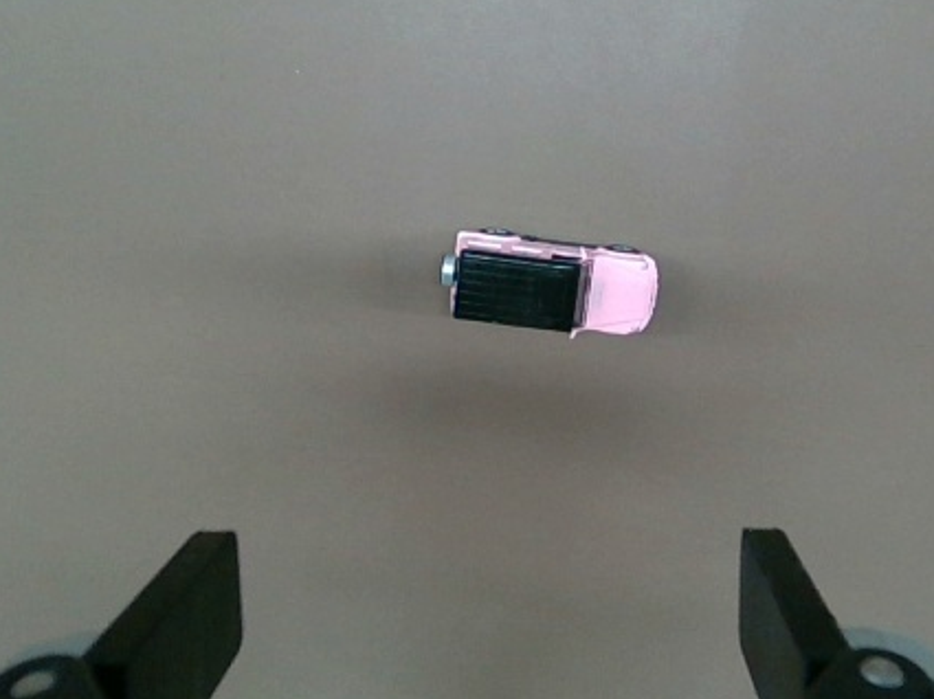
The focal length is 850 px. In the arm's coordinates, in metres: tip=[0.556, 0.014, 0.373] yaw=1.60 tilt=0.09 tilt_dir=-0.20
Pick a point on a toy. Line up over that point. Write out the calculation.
Toy: at (510, 280)
Where the gripper would land: (541, 217)
Offset right in the image: about -0.017 m
Offset up in the image: about -0.027 m
Image right, in the arm's axes = (cos(yaw), sin(yaw)) = (cos(1.60), sin(1.60)) = (-0.029, 1.000)
Image up, in the arm's axes = (-sin(yaw), cos(yaw)) = (-1.000, -0.029)
Move = offset right * image right + offset up * image up = -0.017 * (-0.029, 1.000) + (-0.027) * (-1.000, -0.029) = (0.027, -0.016) m
Target = tip + move = (0.556, 0.014) + (0.027, -0.016) = (0.583, -0.002) m
Distance to move = sqrt(0.027^2 + (-0.016)^2) = 0.031 m
Lined up before moving (within 0.02 m)? 0.031 >= 0.02, so no
